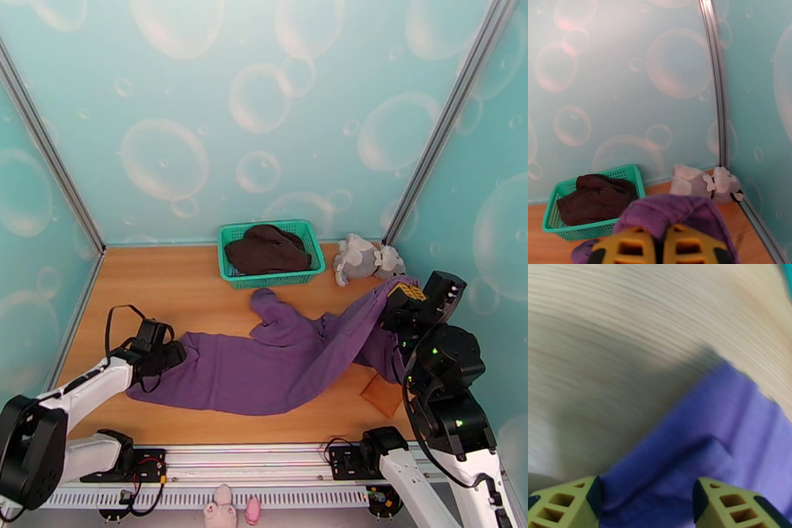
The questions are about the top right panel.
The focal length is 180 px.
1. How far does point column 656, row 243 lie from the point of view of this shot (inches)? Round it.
3
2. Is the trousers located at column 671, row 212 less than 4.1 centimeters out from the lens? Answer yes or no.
No
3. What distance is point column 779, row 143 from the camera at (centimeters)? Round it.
38
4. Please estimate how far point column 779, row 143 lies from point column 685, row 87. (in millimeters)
360
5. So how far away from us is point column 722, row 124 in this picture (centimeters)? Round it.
66
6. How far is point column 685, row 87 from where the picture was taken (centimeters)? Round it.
61
